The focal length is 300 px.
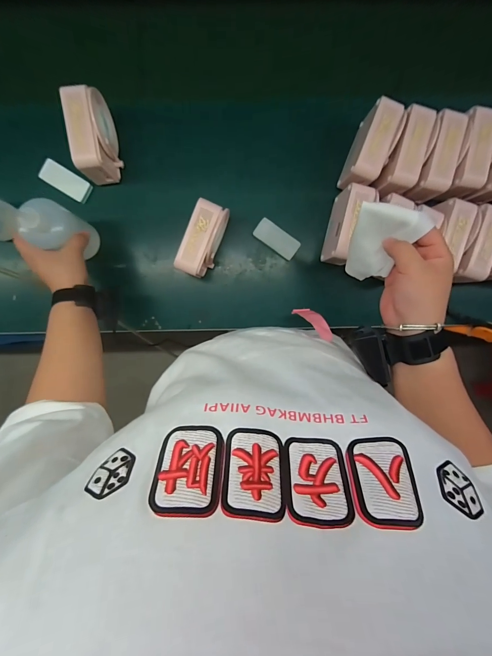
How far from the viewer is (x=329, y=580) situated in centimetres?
15.3

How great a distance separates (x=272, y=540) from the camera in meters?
0.164

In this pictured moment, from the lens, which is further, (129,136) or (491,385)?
(491,385)

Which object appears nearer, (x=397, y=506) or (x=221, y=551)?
(x=221, y=551)

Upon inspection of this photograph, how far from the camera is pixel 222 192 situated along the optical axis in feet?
2.285

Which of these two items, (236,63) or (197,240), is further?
(236,63)

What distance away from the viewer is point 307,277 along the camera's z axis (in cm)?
63.2

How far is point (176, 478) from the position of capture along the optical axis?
7.27 inches

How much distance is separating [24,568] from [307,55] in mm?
829

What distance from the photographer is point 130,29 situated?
0.554 meters

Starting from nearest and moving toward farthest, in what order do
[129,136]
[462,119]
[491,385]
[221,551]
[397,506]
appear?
[221,551] < [397,506] < [462,119] < [129,136] < [491,385]

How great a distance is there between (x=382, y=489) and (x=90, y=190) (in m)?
0.665

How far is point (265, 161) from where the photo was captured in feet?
2.235

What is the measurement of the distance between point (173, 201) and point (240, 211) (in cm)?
15.3

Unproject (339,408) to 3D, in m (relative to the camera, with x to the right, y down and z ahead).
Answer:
(0.073, 0.063, 0.234)

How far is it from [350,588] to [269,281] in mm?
512

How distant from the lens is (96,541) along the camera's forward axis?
0.536 ft

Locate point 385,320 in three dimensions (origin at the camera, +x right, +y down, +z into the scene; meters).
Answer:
(0.168, -0.009, 0.361)

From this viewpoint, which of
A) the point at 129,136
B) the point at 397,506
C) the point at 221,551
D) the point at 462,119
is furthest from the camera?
the point at 129,136

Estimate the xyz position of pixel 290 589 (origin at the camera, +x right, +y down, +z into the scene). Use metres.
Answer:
(0.022, 0.130, 0.148)

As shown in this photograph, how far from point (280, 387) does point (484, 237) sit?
49.2 cm

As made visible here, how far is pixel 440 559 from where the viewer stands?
0.542ft

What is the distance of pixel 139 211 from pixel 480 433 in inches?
27.52
